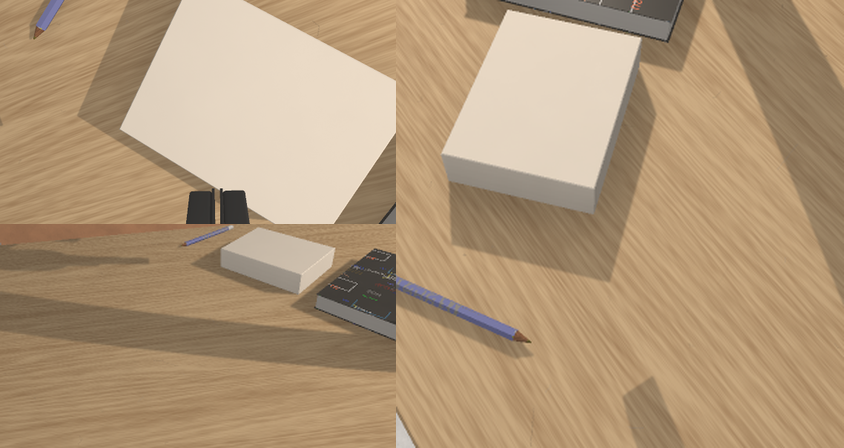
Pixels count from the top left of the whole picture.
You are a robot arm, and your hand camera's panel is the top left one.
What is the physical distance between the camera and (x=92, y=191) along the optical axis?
0.993 feet

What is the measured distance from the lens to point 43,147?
12.21 inches

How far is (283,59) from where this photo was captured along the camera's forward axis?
0.677 feet

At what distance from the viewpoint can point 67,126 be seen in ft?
0.98

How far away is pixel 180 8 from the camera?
22.0 centimetres

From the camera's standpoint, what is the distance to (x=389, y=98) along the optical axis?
192 millimetres

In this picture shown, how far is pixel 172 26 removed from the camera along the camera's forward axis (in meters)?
0.22
